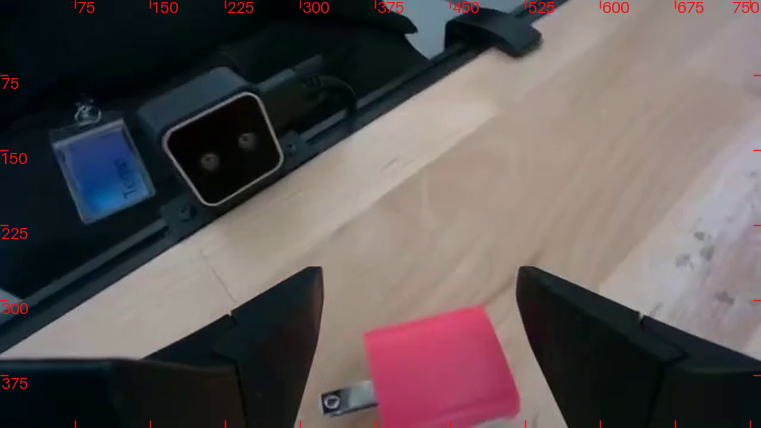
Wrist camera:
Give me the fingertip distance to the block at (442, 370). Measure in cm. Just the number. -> 2.5
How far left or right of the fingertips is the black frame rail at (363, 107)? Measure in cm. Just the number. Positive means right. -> -2.2
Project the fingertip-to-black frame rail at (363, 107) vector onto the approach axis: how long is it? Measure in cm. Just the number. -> 13.7
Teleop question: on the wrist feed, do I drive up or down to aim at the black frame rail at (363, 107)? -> up
